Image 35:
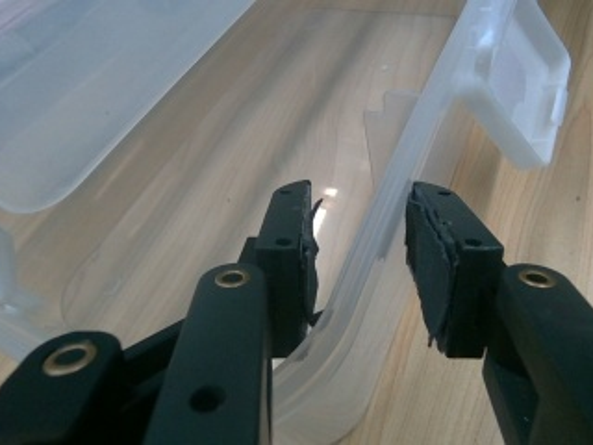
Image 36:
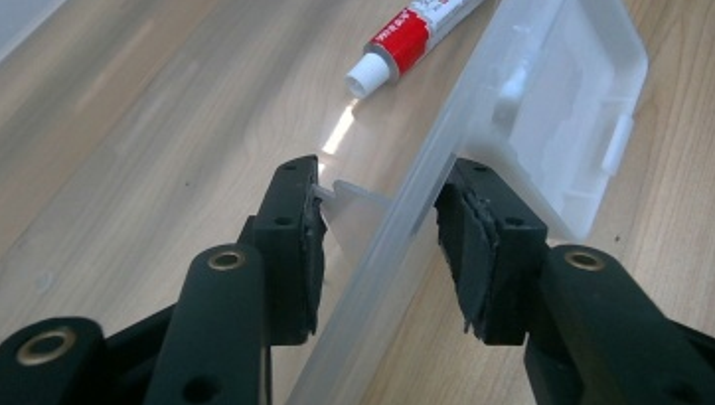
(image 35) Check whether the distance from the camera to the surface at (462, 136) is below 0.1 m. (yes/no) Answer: no
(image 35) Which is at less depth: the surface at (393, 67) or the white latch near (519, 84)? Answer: The white latch near (519, 84) is closer to the camera.
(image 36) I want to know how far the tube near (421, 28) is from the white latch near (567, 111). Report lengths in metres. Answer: roughly 0.097 m
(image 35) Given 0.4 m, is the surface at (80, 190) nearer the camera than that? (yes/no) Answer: yes
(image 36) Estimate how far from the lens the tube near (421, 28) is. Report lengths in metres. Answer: Roughly 0.196 m from the viewpoint.
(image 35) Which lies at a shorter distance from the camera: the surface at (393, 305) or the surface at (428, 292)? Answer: The surface at (428, 292) is closer to the camera.
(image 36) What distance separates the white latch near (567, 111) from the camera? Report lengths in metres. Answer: Its depth is about 0.121 m.
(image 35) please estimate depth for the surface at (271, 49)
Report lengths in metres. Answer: The camera is 0.323 m from the surface at (271, 49).
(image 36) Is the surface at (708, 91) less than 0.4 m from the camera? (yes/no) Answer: yes
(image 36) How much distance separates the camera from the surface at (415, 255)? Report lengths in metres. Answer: About 0.173 m from the camera.
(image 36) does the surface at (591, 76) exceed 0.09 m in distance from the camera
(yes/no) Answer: yes
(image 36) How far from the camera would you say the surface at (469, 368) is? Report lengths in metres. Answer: Around 0.153 m.
